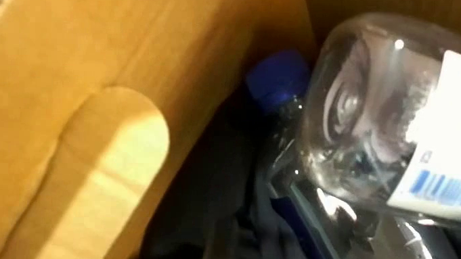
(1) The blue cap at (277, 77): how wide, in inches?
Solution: About 1.1 inches
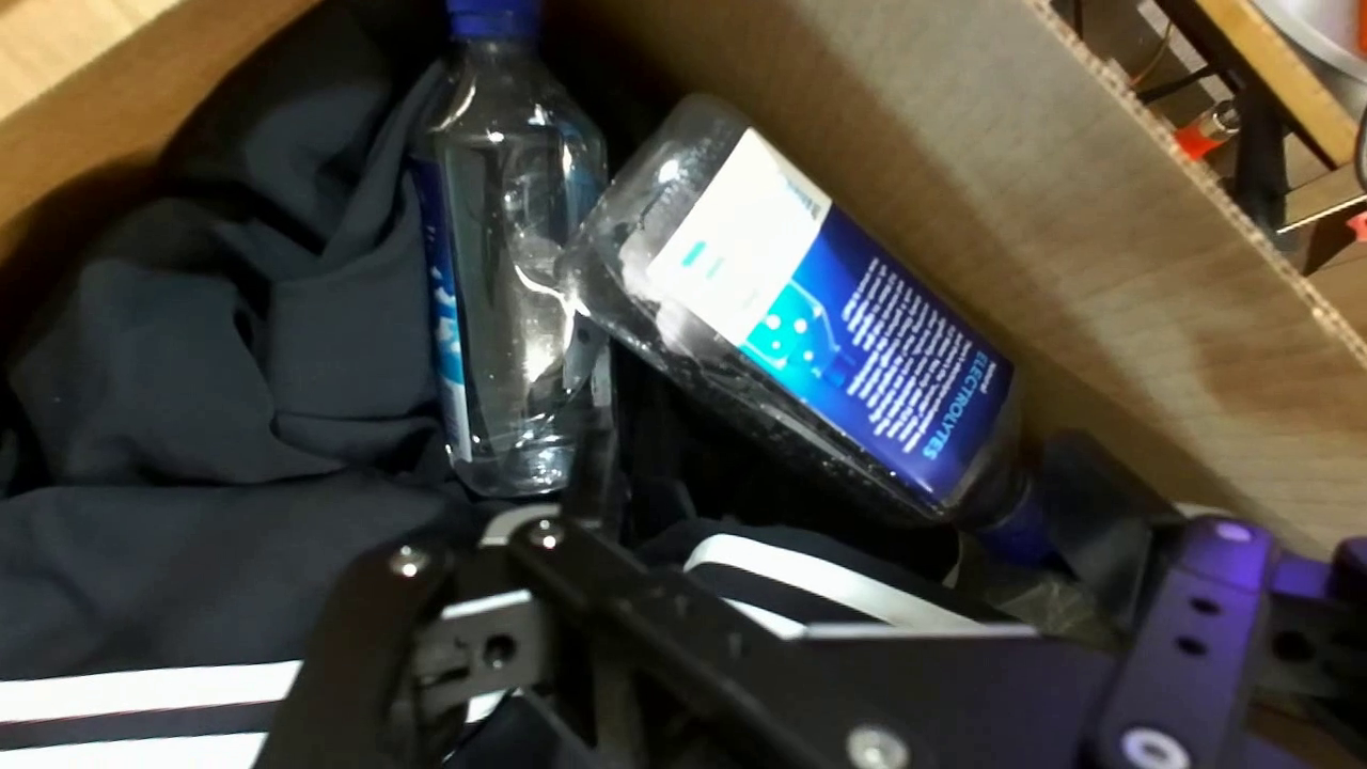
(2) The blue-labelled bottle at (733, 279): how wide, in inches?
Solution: About 2.5 inches
